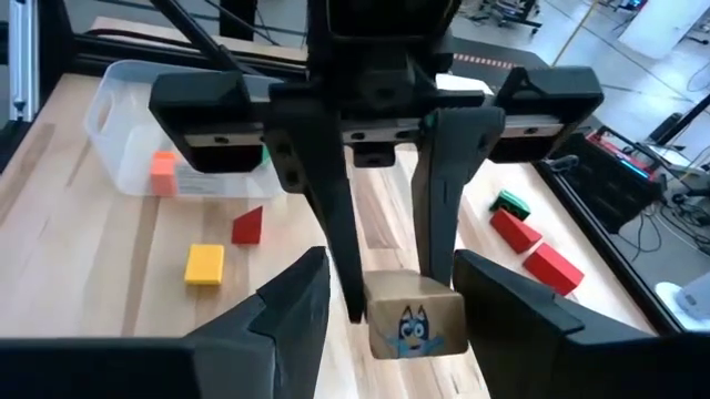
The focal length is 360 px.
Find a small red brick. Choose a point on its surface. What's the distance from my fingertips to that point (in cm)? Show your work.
Where the fingertips would meet: at (395, 262), depth ≈ 10.9 cm
Small red brick: at (246, 225), depth ≈ 37.1 cm
Ahead = object depth - fingertip depth = 37.1 - 10.9 = 26.2 cm
Right of the fingertips ≈ -12.7 cm
Down from the fingertips ≈ 0.7 cm
Distance = √(ahead² + right² + down²) = √(26.2² + (-12.7)² + 0.7²) = 29.1 cm
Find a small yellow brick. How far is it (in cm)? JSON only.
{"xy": [204, 264], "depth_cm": 32.5}
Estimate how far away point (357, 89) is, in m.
0.15
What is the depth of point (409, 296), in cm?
9.3
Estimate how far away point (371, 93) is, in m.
0.15
